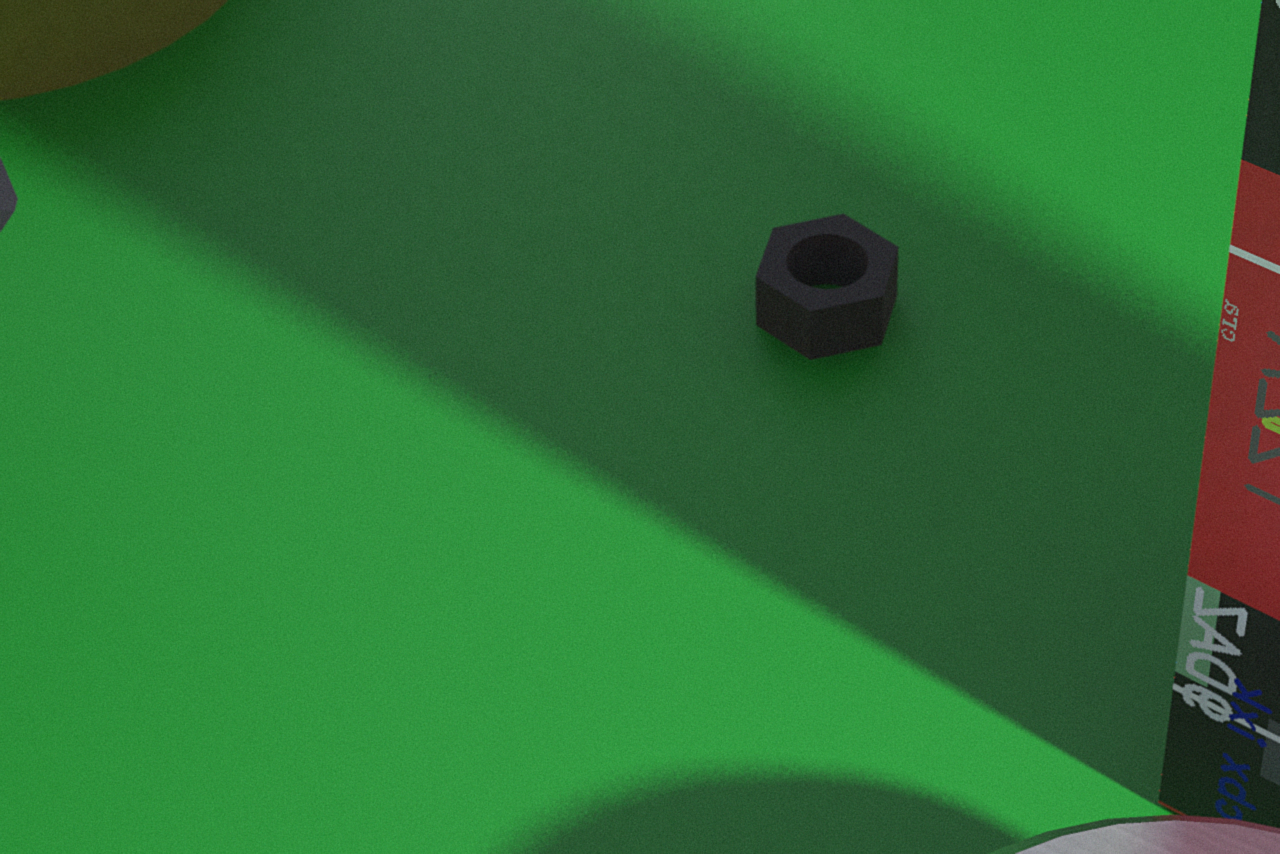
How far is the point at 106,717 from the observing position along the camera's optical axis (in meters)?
0.43

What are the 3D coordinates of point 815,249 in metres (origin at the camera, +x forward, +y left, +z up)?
(0.481, -0.026, 0.027)

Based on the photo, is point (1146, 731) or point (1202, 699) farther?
point (1146, 731)

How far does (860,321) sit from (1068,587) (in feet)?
0.18

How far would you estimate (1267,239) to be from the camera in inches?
13.45

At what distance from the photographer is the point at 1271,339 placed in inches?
13.79

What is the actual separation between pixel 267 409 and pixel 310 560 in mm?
32

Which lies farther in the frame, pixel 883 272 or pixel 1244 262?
pixel 883 272

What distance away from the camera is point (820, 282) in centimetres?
48.6

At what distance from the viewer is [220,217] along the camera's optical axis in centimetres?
50.2

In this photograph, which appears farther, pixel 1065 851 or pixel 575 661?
pixel 575 661

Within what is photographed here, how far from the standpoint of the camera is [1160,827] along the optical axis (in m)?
0.37

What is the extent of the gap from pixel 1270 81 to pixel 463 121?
0.21 meters

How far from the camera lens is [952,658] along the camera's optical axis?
17.03 inches

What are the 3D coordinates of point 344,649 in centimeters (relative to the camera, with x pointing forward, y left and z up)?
(43.7, 4.0, -3.0)

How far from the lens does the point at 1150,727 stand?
0.42 metres

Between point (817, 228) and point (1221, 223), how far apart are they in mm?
64
